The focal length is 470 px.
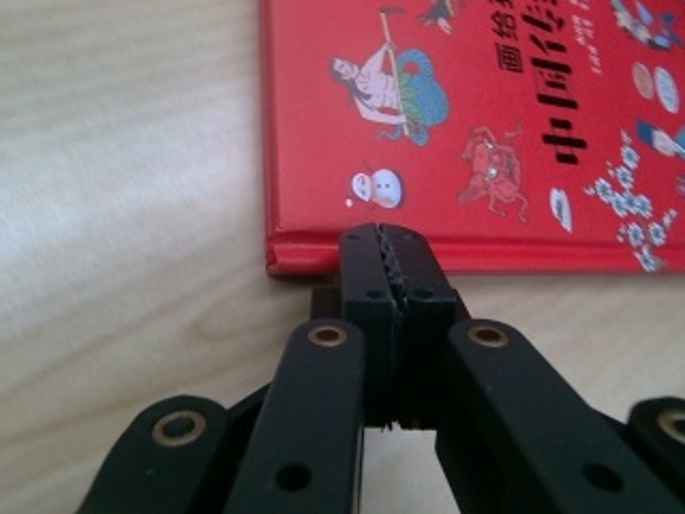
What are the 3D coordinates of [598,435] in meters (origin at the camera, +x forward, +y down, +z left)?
(0.053, 0.020, -0.029)

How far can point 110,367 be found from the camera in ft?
0.303

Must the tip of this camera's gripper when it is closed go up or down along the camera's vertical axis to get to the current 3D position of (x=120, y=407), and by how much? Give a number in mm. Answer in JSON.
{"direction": "down", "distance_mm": 28}

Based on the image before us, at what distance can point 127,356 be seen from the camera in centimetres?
9.4

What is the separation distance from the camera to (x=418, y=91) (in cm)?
12.5

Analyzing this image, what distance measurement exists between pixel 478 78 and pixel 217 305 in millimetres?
96

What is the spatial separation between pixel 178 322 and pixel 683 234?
6.38 inches

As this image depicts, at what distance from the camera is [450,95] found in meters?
0.129

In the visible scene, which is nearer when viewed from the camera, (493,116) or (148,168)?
(148,168)

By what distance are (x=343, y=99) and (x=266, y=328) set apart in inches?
2.24

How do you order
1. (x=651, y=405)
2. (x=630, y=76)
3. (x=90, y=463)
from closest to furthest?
(x=651, y=405), (x=90, y=463), (x=630, y=76)

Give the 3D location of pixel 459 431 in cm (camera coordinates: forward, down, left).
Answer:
(7.3, 2.7, -1.8)

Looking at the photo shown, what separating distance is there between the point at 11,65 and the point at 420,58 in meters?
0.097

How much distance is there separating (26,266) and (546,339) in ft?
0.438

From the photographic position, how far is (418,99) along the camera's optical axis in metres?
0.124

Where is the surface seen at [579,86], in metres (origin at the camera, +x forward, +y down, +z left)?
(0.150, -0.055, -0.076)

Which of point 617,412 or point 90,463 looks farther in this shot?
point 617,412

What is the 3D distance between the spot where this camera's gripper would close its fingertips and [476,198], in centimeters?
3.7

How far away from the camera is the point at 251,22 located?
0.121 m

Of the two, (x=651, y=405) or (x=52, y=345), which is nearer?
(x=651, y=405)

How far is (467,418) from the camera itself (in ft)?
0.229

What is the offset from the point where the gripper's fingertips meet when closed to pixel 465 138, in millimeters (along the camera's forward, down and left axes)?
(16, -35, -26)

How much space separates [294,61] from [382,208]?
1.70 inches

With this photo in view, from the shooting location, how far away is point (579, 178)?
0.466 ft

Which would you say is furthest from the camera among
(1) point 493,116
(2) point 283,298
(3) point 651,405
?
(1) point 493,116

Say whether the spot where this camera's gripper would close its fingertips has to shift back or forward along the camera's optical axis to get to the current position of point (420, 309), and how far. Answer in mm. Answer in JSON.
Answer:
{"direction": "back", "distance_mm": 36}

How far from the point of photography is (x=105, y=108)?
4.02 inches
